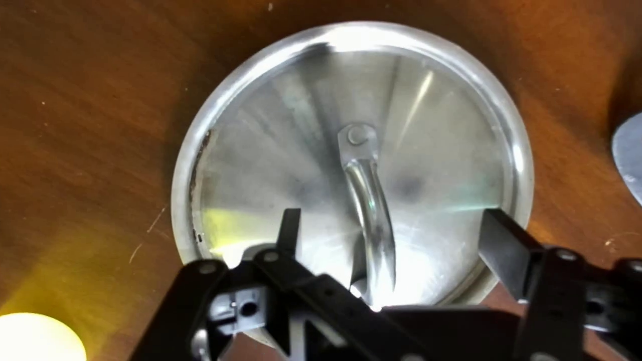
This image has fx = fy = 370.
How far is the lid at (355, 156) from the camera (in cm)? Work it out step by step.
True size: about 17.8 cm
Edge pixels: (193, 123), (532, 194)
Apparent size = sqrt((532 - 193)^2 + (194 - 123)^2) = 346 px
Depth = focal length * true size / apparent size = 370 * 17.8 / 346 = 19.0 cm
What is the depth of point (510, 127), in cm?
18.5
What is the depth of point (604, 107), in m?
0.198
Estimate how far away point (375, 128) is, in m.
0.182
